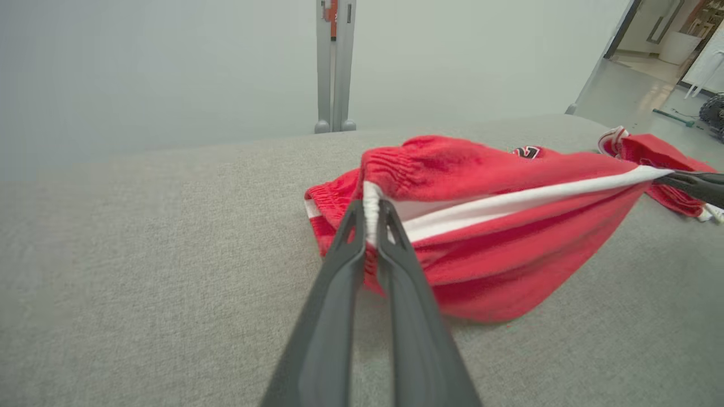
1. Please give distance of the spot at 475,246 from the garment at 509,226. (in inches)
It comes to 0.7 in.
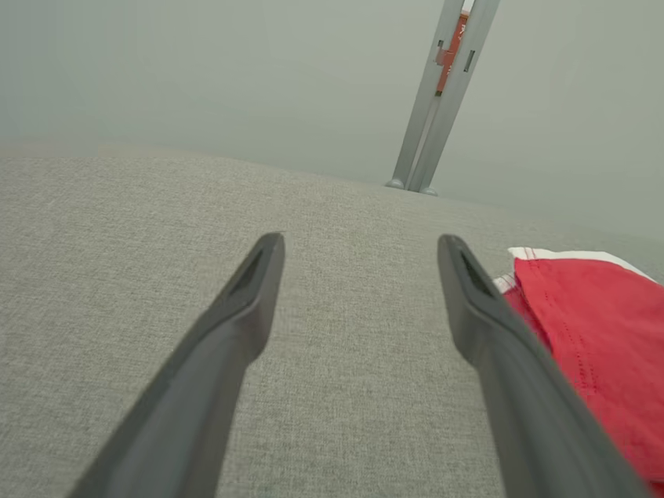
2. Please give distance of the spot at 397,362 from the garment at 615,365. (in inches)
It comes to 4.5 in.
